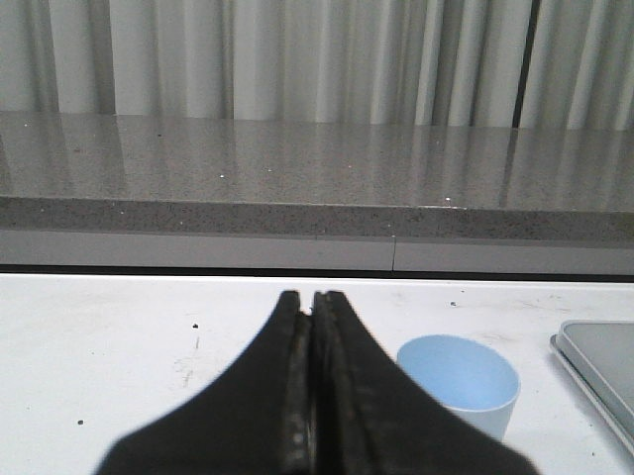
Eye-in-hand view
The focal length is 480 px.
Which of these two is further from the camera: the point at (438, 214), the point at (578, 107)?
point at (578, 107)
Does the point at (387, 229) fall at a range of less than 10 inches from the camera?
No
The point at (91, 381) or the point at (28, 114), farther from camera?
point at (28, 114)
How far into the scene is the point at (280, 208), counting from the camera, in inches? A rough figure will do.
22
